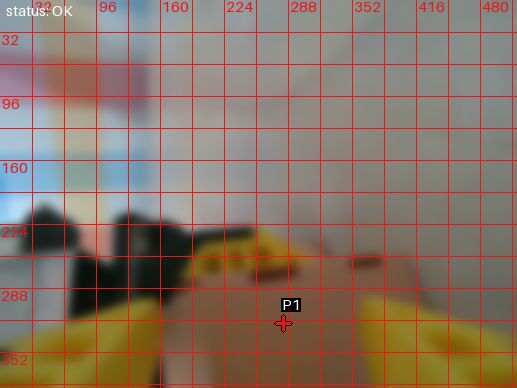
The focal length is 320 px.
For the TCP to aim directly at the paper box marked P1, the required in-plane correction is 8 millimetres to the right and 14 millimetres down.
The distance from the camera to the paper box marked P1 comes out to 107 millimetres.
